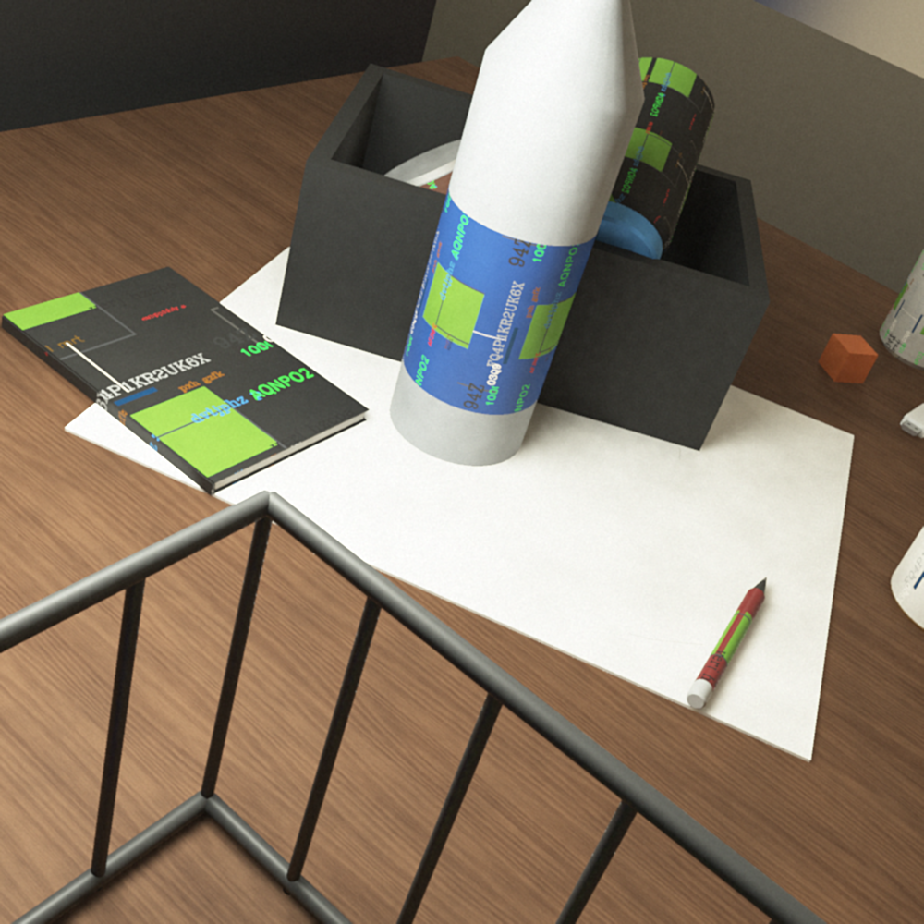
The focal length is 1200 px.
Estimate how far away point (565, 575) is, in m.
0.682
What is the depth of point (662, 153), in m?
0.761
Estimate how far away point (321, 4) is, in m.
1.208
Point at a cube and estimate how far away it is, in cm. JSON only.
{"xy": [847, 358], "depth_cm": 94.5}
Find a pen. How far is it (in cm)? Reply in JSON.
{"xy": [726, 647], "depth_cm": 65.1}
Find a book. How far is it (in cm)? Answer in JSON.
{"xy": [187, 376], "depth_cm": 72.2}
